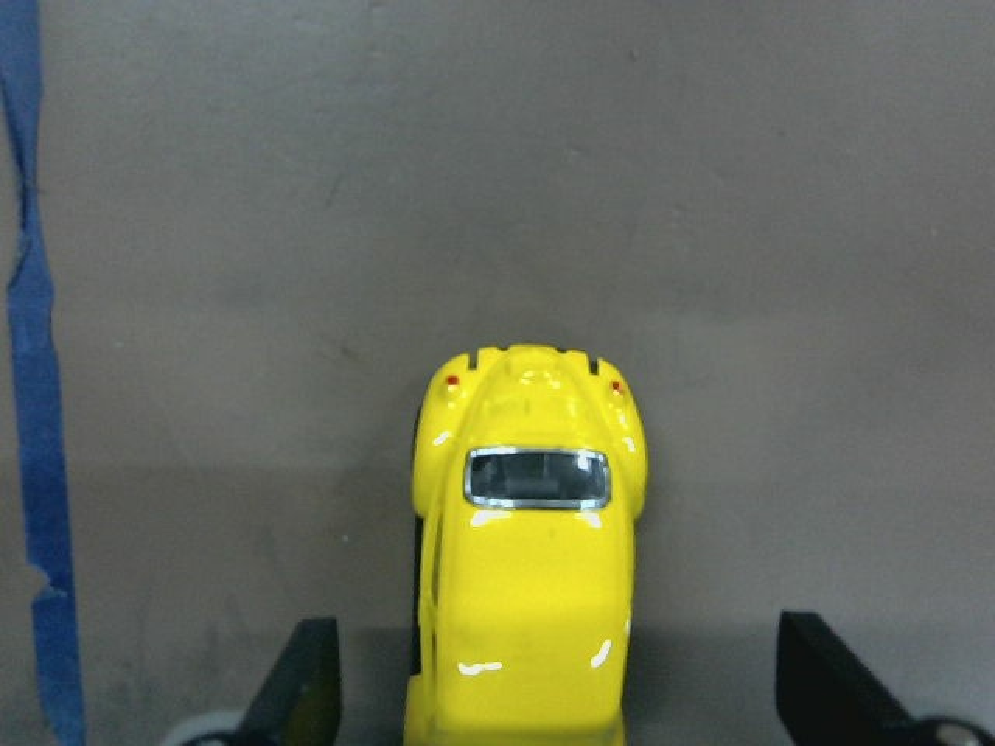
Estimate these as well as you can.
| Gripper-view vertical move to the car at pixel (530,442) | up |
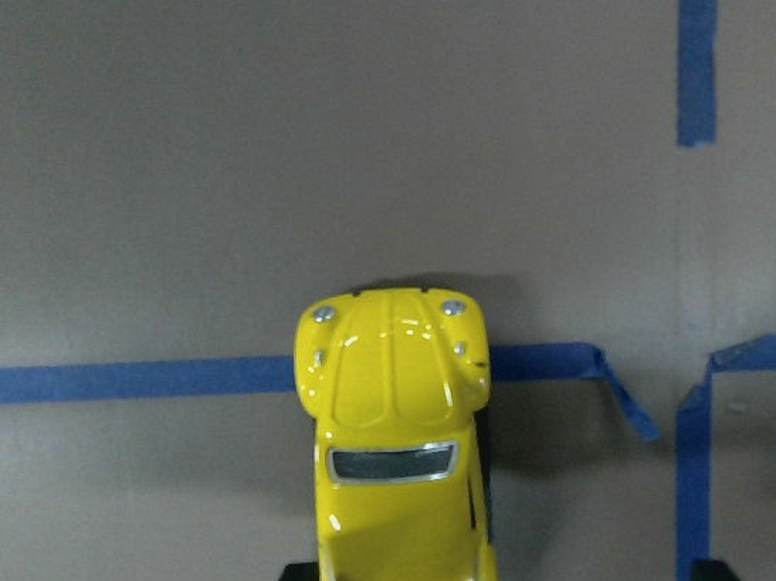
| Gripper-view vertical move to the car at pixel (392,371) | up |
